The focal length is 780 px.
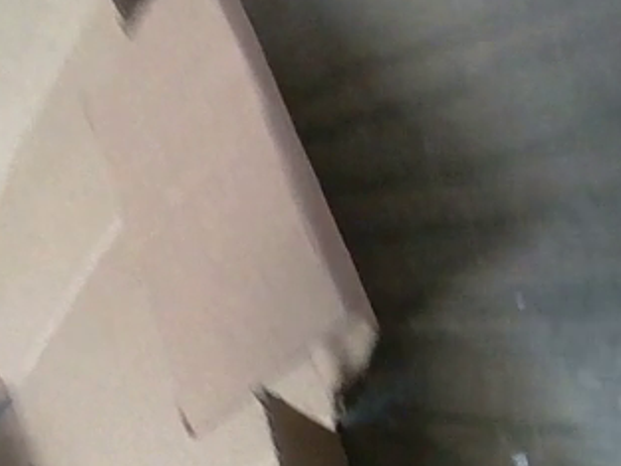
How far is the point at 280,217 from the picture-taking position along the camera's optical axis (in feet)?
0.443

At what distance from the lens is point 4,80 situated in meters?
0.261

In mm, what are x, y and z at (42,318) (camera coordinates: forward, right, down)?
(278, -98, 31)

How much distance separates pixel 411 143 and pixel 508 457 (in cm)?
6.2

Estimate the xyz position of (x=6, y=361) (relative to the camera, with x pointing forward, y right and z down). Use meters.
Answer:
(0.307, -0.124, 0.052)

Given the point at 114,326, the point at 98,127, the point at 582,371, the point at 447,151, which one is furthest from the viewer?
the point at 114,326

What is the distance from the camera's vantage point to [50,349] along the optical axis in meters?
0.276

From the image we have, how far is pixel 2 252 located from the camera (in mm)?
296

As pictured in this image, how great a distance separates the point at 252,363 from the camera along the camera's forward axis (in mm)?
137

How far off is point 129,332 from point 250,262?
10.4 centimetres

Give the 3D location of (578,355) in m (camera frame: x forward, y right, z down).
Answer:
(0.127, 0.044, 0.020)

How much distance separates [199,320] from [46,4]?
0.445ft

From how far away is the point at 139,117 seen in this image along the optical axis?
169 millimetres

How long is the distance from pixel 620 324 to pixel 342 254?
4.5 centimetres

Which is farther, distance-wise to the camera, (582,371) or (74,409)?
(74,409)

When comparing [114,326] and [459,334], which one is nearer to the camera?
[459,334]

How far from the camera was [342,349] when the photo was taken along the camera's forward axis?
12.8 cm

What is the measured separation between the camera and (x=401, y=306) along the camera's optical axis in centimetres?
15.5

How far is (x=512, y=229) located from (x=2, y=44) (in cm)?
18.8

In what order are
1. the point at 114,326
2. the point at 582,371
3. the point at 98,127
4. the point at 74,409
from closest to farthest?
the point at 582,371, the point at 98,127, the point at 114,326, the point at 74,409

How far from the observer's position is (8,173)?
0.927 feet

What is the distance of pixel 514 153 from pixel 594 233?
0.066ft

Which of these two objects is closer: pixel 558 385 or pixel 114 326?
pixel 558 385
